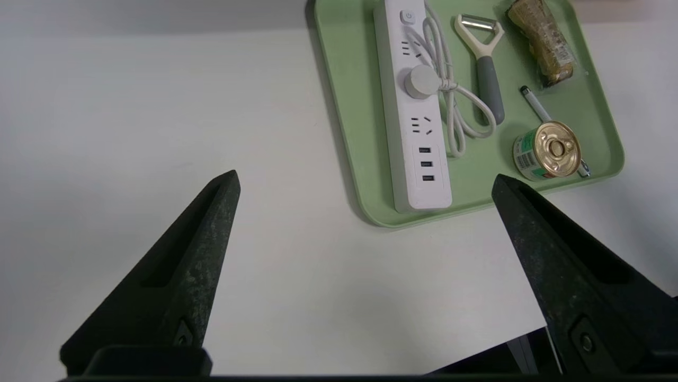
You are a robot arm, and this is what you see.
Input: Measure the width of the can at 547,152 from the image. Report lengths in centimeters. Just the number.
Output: 7.4
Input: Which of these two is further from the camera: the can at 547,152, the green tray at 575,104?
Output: green tray
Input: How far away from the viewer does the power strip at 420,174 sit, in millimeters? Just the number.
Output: 325
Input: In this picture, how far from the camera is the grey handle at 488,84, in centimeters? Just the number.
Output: 39.1
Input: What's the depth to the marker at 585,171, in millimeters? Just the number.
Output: 421
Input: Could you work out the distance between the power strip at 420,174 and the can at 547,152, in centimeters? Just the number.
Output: 16.2
